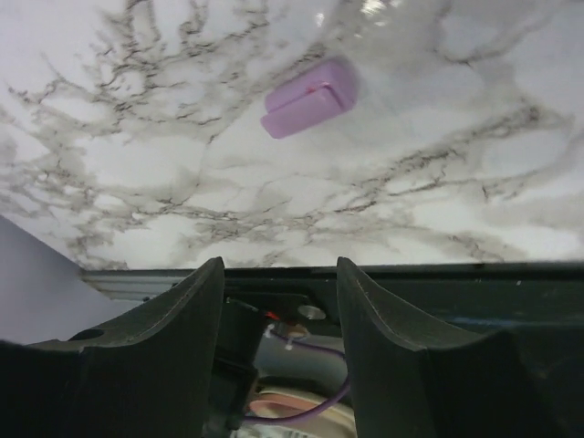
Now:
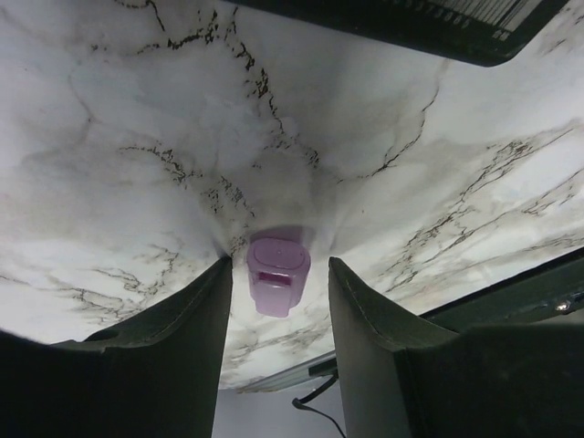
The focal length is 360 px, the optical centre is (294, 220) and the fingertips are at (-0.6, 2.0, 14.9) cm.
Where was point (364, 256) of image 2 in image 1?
[365, 150]
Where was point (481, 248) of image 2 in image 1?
[430, 209]
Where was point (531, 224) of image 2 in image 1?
[476, 206]
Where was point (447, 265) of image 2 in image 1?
[396, 212]
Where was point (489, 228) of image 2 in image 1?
[454, 189]
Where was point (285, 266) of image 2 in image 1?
[338, 89]
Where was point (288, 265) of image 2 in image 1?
[341, 92]
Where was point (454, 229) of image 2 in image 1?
[437, 170]
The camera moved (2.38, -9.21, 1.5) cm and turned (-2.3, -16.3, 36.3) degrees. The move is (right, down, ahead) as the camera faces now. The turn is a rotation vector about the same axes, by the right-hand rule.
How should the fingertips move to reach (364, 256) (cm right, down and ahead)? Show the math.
Same point in image 1: (365, 150)
Lens distortion: small
Corrected for the turn = (365, 150) rotated by (2.3, 16.3, -36.3) degrees = (407, 65)
Parallax in y = 65 - 256 = -191 px
Pixels from centre = 65 - 220 = -155 px
Depth = (focal length * move down - pixels from centre * move ahead) / parallax = (360 * (-9.21) - (-155) * 1.5) / (-191) = (-3315.6 - (-232.5)) / (-191) = -3083.1 / (-191) = 16.1 cm
Right of the camera = (x - centre x) * depth / focal length = (364 - 294) * 16.1 / 360 = 3.1 cm
Down from the camera = (y - centre y) * depth / focal length = (256 - 220) * 16.1 / 360 = 1.6 cm
Offset = (right, down, depth) - fingertips = (3.1, 1.6, 16.1) - (-0.6, 2.0, 14.9) = (3.7, -0.4, 1.2) cm
Would the fingertips close on that exact spot? maybe
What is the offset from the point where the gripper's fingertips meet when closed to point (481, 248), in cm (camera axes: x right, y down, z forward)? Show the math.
Same point in image 1: (430, 209)
Lens distortion: small
Corrected for the turn = (430, 209) rotated by (2.3, 16.3, -36.3) degrees = (513, 66)
Parallax in y = 66 - 248 = -182 px
Pixels from centre = 66 - 220 = -154 px
Depth = (focal length * move down - pixels from centre * move ahead) / parallax = (360 * (-9.21) - (-154) * 1.5) / (-182) = (-3315.6 - (-231)) / (-182) = -3084.6 / (-182) = 16.9 cm
Right of the camera = (x - centre x) * depth / focal length = (481 - 294) * 16.9 / 360 = 8.8 cm
Down from the camera = (y - centre y) * depth / focal length = (248 - 220) * 16.9 / 360 = 1.3 cm
Offset = (right, down, depth) - fingertips = (8.8, 1.3, 16.9) - (-0.6, 2.0, 14.9) = (9.4, -0.7, 2.0) cm
Would the fingertips close on that exact spot? no
